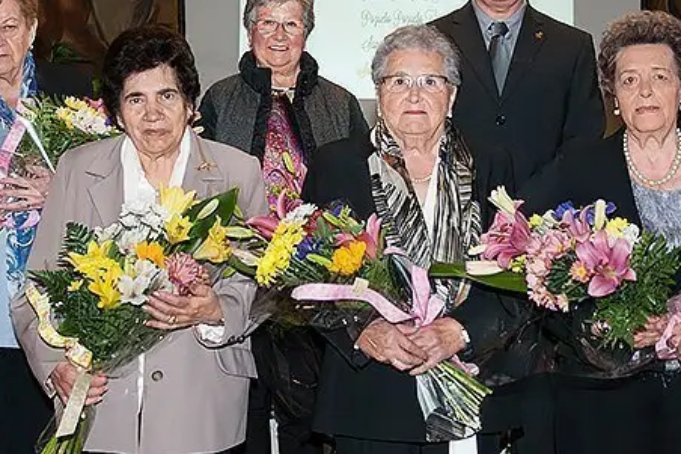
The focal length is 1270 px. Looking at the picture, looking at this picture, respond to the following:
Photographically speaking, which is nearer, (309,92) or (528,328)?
(528,328)

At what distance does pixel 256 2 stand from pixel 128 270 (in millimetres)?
1546

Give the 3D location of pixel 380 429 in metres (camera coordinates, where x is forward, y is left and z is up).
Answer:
(2.84, -0.09, -0.45)

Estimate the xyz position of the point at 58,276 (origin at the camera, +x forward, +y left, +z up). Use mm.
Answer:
(2713, 593, -104)

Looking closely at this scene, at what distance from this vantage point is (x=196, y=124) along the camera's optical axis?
4133 mm

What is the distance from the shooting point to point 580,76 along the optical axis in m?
4.02

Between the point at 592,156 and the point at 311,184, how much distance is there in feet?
2.25

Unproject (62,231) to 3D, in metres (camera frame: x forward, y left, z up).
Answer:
(2.99, 0.64, -0.01)

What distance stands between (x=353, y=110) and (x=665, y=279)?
1664 millimetres

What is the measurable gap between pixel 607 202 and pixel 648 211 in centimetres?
11

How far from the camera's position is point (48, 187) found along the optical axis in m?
3.13

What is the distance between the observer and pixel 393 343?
2.75 metres

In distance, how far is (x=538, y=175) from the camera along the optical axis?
10.2 ft

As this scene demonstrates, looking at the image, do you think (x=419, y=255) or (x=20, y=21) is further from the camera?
(x=20, y=21)

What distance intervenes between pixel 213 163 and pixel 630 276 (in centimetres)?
106

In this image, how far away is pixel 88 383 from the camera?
282 cm

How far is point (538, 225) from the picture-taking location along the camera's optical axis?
8.71ft

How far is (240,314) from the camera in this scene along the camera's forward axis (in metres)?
2.95

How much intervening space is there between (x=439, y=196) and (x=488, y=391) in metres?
0.46

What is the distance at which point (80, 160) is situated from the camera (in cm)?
306
